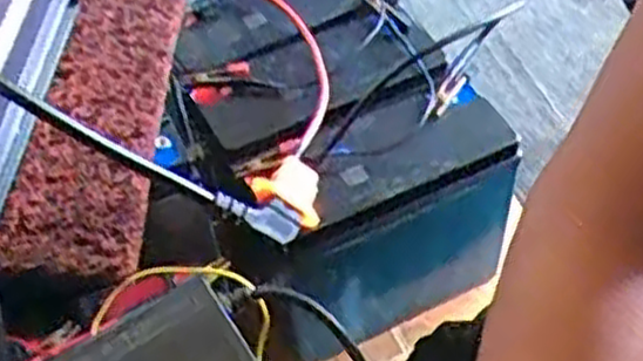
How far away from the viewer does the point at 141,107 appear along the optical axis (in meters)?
0.542

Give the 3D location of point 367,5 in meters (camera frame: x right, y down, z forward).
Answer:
(0.034, -0.127, 0.670)

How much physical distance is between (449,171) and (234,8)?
0.201m

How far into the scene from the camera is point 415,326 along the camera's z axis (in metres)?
0.684

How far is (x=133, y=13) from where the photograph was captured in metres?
0.582

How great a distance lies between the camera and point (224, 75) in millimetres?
623

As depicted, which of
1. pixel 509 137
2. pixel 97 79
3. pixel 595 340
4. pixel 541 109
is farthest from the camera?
pixel 541 109

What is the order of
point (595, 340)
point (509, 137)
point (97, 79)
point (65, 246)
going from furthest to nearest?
point (509, 137) > point (97, 79) > point (65, 246) > point (595, 340)

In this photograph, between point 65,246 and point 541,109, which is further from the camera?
point 541,109

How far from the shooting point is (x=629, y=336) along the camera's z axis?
325mm

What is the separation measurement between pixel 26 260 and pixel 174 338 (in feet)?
0.346

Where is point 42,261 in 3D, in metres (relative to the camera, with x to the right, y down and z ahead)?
(-0.142, 0.042, 0.474)

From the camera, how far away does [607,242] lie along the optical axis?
331 mm

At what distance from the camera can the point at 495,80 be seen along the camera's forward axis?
2.701ft

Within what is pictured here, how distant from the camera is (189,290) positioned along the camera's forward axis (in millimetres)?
428

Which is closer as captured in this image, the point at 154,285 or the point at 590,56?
the point at 154,285

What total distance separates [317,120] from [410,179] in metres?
0.069

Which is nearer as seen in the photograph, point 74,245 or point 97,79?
point 74,245

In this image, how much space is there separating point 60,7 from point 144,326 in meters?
0.216

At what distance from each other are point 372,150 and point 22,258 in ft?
0.716

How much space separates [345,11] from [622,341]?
0.399 m

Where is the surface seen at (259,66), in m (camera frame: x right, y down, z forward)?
(-0.042, -0.078, 0.630)

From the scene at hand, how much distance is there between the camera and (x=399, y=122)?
589 millimetres
